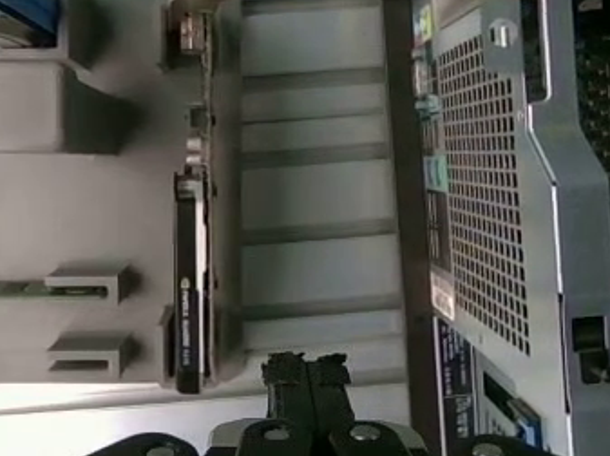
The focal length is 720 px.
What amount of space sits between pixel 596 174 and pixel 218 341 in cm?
18.4

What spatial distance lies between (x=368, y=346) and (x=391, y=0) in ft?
0.579

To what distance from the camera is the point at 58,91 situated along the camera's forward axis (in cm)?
21.7

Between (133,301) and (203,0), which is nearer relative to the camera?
(203,0)

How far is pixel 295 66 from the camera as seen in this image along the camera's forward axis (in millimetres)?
364

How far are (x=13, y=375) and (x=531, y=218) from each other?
270mm

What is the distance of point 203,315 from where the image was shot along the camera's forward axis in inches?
11.55

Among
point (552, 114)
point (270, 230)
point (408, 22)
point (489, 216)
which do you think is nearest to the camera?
point (552, 114)

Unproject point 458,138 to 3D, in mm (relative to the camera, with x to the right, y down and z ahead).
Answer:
(63, -37, 296)

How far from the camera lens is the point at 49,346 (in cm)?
36.2

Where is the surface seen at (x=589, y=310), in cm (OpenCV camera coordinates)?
(8.2, 2.3, 21.3)

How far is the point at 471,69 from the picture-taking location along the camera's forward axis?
270mm

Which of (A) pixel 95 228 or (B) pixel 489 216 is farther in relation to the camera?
(A) pixel 95 228

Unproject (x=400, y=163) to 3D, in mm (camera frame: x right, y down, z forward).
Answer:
(47, -32, 355)

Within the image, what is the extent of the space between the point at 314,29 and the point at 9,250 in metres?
0.192

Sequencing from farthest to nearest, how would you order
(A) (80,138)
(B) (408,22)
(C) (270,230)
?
(C) (270,230) > (B) (408,22) > (A) (80,138)

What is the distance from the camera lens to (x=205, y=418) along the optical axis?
0.379m

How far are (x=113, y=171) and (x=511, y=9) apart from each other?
21.6cm

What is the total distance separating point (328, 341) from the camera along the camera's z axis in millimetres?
378

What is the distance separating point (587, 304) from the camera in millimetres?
212

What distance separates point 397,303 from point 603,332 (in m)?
0.168

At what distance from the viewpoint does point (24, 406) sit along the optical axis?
37.4 cm

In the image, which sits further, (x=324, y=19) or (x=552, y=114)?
(x=324, y=19)
